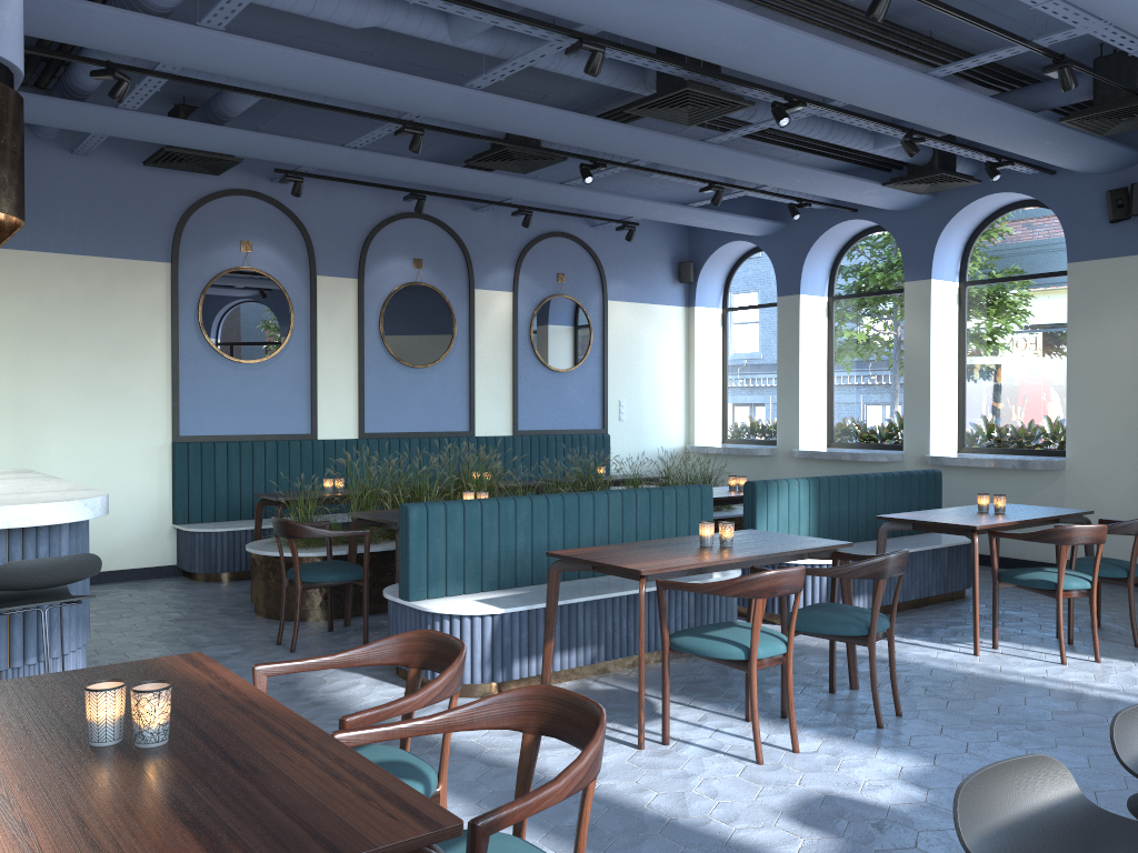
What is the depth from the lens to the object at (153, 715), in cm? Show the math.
Edge pixels: (150, 681), (150, 748)
Actual span parallel to the image plane ≈ 13.6 cm
Span in pixels = 748 - 681 = 67 px
Focal length ≈ 990 px
Depth = focal length × actual span / span in pixels = 990 × 13.6 / 67 = 201.0 cm
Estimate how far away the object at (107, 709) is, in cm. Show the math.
Edge pixels: (105, 681), (105, 746)
Actual span parallel to the image plane ≈ 13.5 cm
Span in pixels = 746 - 681 = 65 px
Depth = focal length × actual span / span in pixels = 990 × 13.5 / 65 = 205.6 cm
